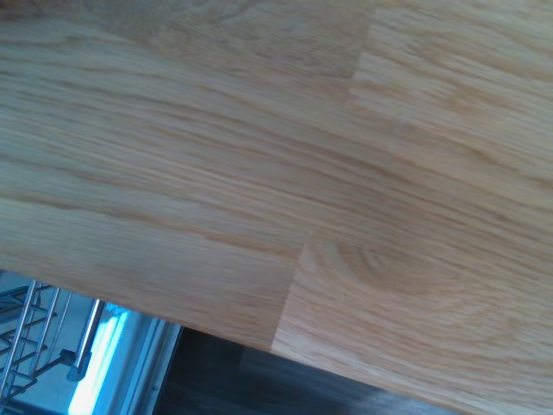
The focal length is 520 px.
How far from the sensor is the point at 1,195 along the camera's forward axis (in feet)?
0.58

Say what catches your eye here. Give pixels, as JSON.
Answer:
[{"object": "rack", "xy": [34, 338]}]
